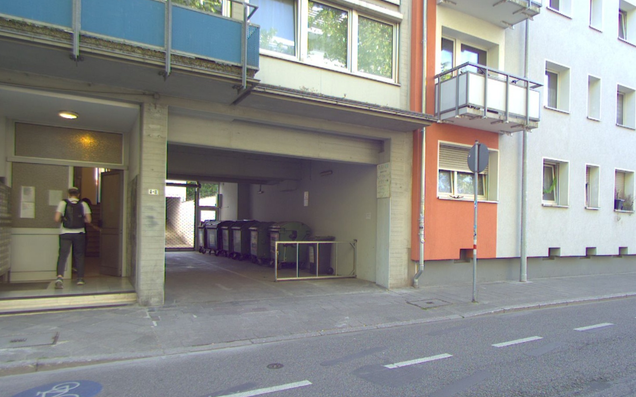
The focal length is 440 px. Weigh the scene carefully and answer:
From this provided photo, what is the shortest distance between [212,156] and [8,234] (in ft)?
18.9

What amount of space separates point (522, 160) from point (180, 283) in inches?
363

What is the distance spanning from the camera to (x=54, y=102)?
25.5ft

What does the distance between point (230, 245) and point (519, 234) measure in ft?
35.0

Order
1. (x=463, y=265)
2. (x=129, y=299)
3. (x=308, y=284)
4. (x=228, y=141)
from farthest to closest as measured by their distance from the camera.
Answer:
(x=463, y=265), (x=308, y=284), (x=228, y=141), (x=129, y=299)

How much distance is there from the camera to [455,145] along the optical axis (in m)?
11.3

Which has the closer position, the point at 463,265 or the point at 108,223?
the point at 108,223

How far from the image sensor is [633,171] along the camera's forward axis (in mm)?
14679

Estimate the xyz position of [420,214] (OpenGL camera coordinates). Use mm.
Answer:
(2387, -358, -10015)

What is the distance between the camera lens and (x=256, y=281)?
9870 millimetres

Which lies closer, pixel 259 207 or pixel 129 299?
pixel 129 299

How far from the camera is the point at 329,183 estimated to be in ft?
42.1

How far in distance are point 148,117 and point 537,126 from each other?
10.3 metres

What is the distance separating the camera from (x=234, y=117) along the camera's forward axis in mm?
8997

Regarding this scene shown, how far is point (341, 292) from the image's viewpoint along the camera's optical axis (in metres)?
8.95

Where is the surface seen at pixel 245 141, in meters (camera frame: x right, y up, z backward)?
(-1.47, 1.12, -9.03)

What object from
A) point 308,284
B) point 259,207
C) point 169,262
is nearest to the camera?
point 308,284

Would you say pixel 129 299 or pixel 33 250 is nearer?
pixel 129 299

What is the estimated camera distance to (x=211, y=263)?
1378 cm

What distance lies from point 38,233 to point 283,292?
5.06 meters

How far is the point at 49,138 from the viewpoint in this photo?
9191 millimetres

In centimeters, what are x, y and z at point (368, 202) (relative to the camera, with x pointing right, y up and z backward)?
(129, -10, -1104)

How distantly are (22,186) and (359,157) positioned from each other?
6.98 m
